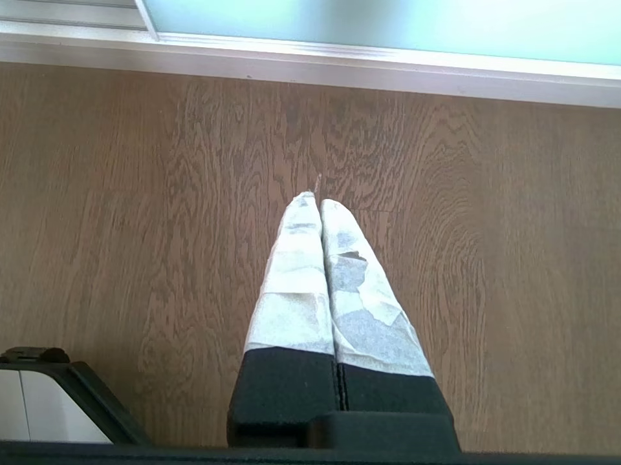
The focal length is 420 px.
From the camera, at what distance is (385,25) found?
0.60 meters

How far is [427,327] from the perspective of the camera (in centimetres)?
65.3

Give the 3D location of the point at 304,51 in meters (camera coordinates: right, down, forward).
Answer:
(-0.011, -0.288, 0.660)

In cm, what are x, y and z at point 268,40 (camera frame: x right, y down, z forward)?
(-6.7, -30.7, 65.8)

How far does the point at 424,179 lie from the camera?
699 mm

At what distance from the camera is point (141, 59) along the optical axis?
2.238 ft

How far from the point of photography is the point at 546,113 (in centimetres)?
73.8

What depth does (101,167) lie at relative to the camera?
0.66 m

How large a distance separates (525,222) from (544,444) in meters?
0.34

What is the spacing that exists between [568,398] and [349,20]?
2.132 ft

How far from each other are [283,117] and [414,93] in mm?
231

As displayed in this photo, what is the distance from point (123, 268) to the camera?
2.071ft

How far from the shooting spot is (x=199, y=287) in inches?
25.04

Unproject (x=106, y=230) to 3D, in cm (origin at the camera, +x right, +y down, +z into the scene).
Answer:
(-32.7, -0.4, 64.2)

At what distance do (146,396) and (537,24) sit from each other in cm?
76.5

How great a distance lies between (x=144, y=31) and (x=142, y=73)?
0.256 ft

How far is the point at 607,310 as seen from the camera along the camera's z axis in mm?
686

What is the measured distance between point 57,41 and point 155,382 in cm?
57.1
